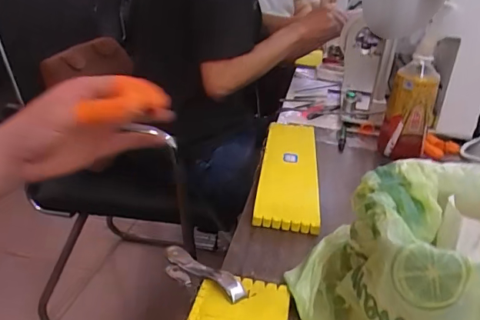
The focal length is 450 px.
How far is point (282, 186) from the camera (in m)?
0.670
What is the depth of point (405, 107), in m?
0.707
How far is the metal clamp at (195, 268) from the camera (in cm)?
44.1
